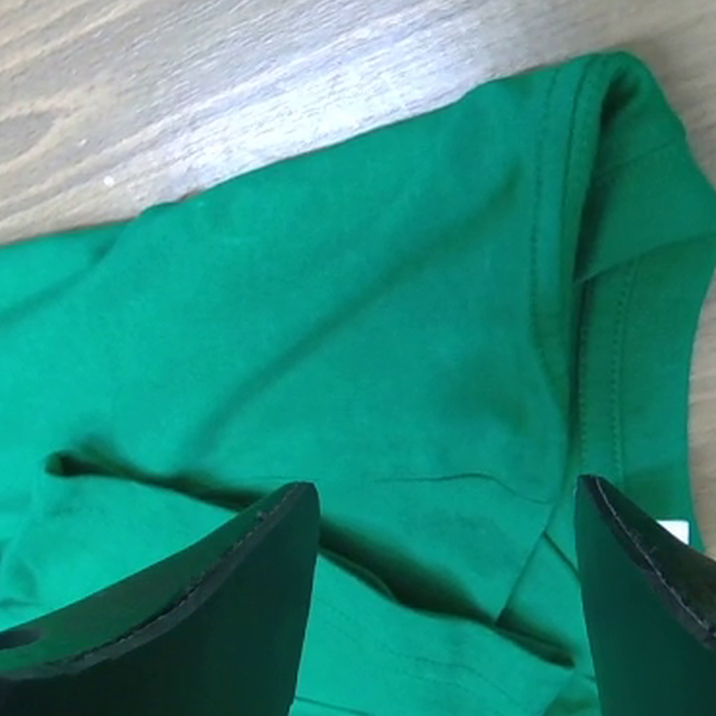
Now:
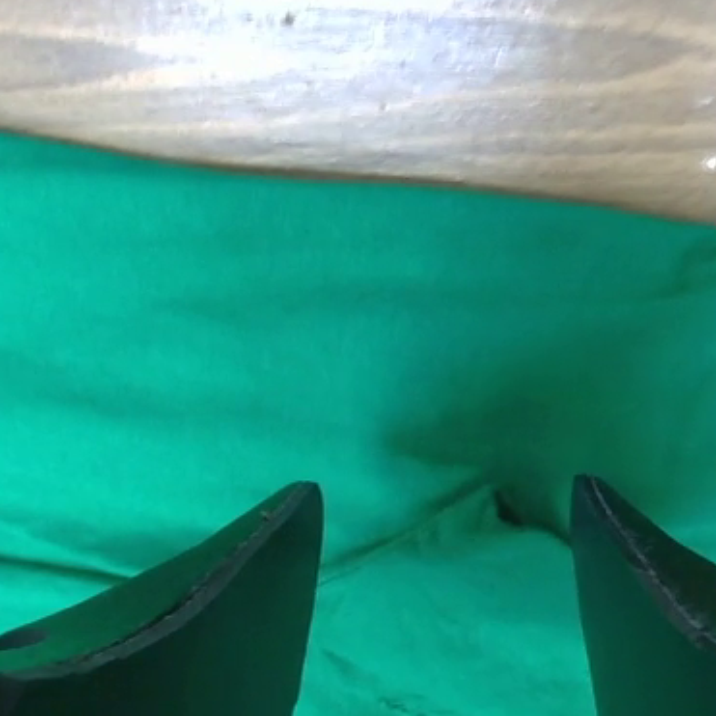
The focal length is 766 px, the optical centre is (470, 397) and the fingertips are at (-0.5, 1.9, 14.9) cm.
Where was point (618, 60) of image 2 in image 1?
[28, 134]
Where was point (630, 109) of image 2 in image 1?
[50, 163]
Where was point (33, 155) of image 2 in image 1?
out of view
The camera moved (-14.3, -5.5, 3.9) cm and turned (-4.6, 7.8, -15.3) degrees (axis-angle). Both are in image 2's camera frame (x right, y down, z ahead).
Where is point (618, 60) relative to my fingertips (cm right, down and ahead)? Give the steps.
Same point in image 1: (28, 134)
Lens distortion: small
Without the rotation = (28, 134) rotated by (4.6, -7.8, 15.3) degrees = (-35, -102)
Shift in x = -35 - 618 = -653 px
Pixels from centre = -35 - 470 = -505 px
Depth = (focal length · move right - pixels from centre · move ahead) / shift = (766 · (-14.3) - (-505) · 3.9) / (-653) = (-10953.8 - (-1969.5)) / (-653) = -8984.3 / (-653) = 13.8 cm
Right of the camera = (x - centre x) · depth / focal length = (618 - 470) · 13.8 / 766 = 2.7 cm
Down from the camera = (y - centre y) · depth / focal length = (60 - 397) · 13.8 / 766 = -6.1 cm
Offset = (right, down, depth) - fingertips = (2.7, -6.1, 13.8) - (-0.5, 1.9, 14.9) = (3.2, -8.0, -1.1) cm
Would the fingertips close on that exact spot? no
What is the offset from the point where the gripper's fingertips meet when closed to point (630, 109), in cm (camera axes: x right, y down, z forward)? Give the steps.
Same point in image 1: (50, 163)
Lens distortion: small
Without the rotation = (50, 163) rotated by (4.6, -7.8, 15.3) degrees = (-17, -61)
Shift in x = -17 - 630 = -647 px
Pixels from centre = -17 - 470 = -487 px
Depth = (focal length · move right - pixels from centre · move ahead) / shift = (766 · (-14.3) - (-487) · 3.9) / (-647) = (-10953.8 - (-1899.3)) / (-647) = -9054.5 / (-647) = 14.0 cm
Right of the camera = (x - centre x) · depth / focal length = (630 - 470) · 14.0 / 766 = 2.9 cm
Down from the camera = (y - centre y) · depth / focal length = (109 - 397) · 14.0 / 766 = -5.3 cm
Offset = (right, down, depth) - fingertips = (2.9, -5.3, 14.0) - (-0.5, 1.9, 14.9) = (3.4, -7.2, -0.9) cm
Would the fingertips close on that exact spot? no
